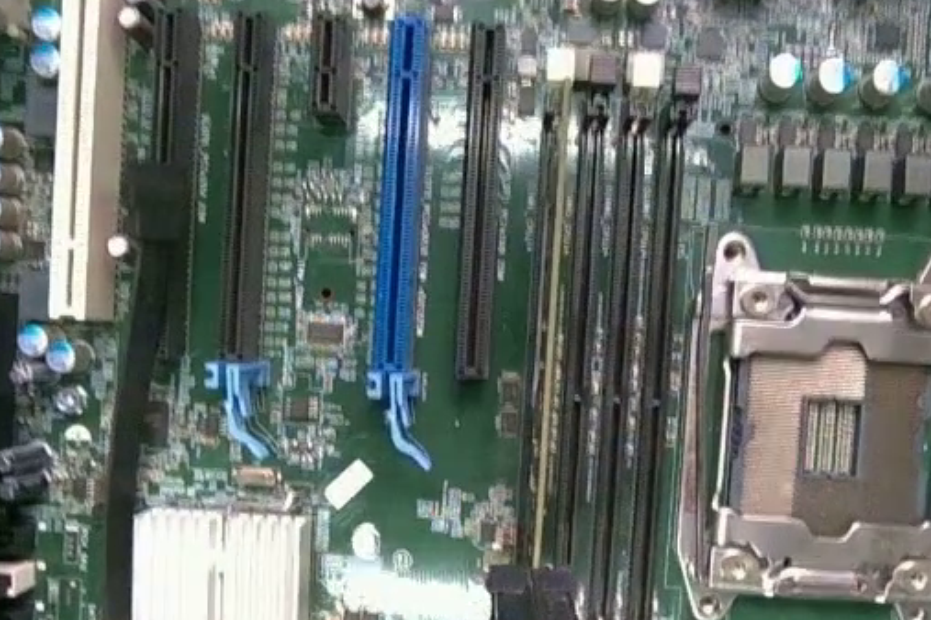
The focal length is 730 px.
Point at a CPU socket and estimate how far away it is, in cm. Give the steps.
Position in the image: (834, 496)
Endpoints: (823, 597), (843, 278)
Span in the image = √((843 − 823)² + (597 − 278)²) = 320 px
Physical span ≈ 8.3 cm
Distance = focal length × physical span ÷ span in the image = 730 × 8.3 ÷ 320 = 18.9 cm
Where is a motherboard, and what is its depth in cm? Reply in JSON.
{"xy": [437, 244], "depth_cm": 19.3}
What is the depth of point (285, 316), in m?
0.194
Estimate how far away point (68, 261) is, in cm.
18.1
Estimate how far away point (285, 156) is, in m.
0.193
